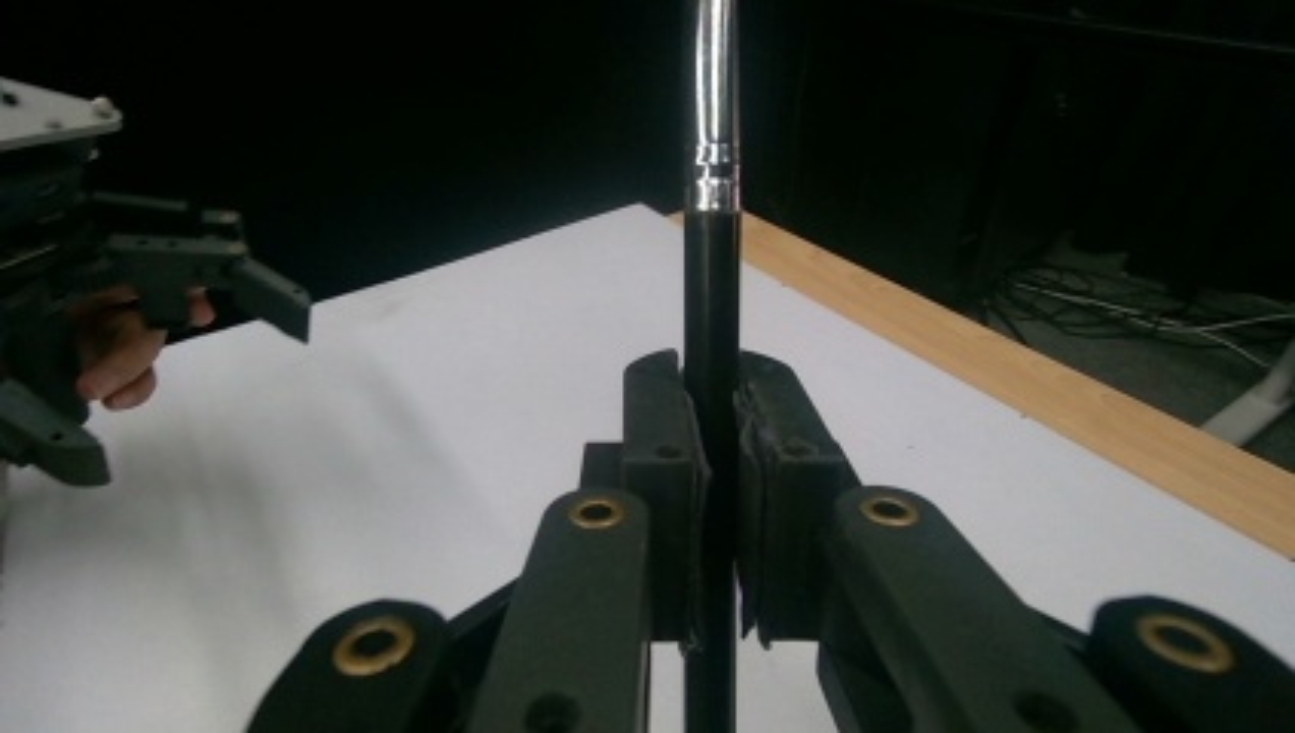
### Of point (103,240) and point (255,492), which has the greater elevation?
Point (103,240)

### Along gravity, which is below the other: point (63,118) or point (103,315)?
Point (103,315)

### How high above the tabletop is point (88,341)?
10.2 centimeters

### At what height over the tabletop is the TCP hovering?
19.1 centimeters

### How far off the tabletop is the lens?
26.3 centimeters

